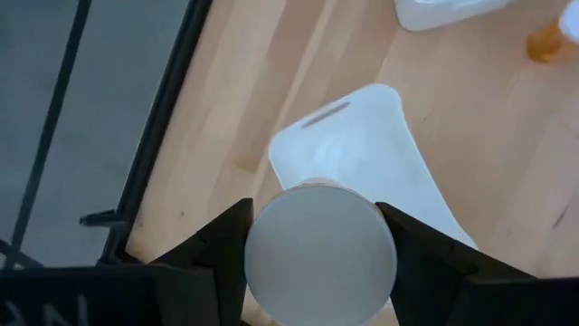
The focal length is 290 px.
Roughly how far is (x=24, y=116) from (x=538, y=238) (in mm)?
1589

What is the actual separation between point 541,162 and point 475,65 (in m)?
0.128

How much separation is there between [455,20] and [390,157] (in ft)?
0.566

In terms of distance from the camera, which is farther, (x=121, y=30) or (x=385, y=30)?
(x=121, y=30)

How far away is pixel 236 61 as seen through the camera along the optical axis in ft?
1.255

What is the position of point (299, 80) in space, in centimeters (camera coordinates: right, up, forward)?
(1.0, 10.7, 36.7)

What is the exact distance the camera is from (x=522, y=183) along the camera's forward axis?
32.0cm

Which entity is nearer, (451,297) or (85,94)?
(451,297)

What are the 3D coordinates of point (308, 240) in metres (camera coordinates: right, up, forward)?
(0.005, -0.022, 0.086)

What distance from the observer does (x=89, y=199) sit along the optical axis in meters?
1.078

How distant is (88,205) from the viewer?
107.9 cm

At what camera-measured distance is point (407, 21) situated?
1.018 ft

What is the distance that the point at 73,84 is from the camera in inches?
42.63

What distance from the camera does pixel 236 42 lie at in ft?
1.252

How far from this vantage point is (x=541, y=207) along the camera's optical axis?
1.040 feet

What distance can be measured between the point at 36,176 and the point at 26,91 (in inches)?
13.32

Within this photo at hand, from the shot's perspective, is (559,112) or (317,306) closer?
(317,306)
